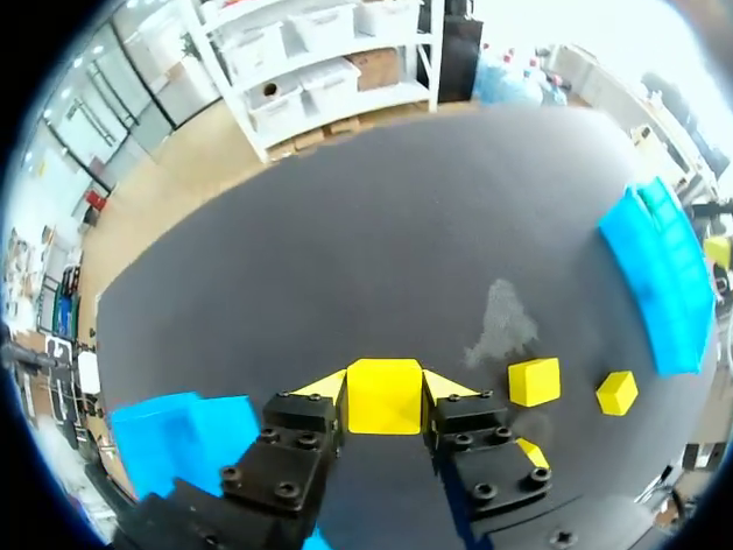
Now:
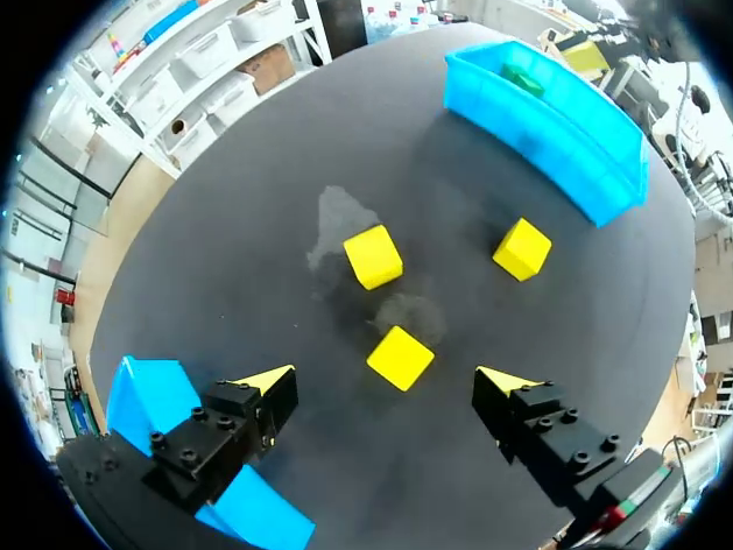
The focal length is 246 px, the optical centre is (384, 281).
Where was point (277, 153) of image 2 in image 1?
[444, 202]
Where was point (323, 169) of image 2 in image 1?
[496, 252]
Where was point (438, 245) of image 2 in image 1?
[570, 373]
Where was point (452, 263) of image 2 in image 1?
[573, 391]
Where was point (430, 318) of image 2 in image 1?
[544, 434]
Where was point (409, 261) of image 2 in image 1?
hidden
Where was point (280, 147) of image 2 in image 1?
[446, 195]
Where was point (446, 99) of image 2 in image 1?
[603, 220]
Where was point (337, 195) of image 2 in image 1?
[506, 292]
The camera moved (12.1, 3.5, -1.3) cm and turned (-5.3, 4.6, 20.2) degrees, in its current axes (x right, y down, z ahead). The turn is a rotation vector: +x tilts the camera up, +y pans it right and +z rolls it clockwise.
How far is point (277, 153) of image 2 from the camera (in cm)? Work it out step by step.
Same point in image 1: (444, 202)
Lens distortion: too large to triangulate
Estimated depth ≈ 22.1 cm
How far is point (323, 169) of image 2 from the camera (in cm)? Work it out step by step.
Same point in image 1: (496, 252)
Lens distortion: too large to triangulate
Estimated depth ≈ 21.1 cm
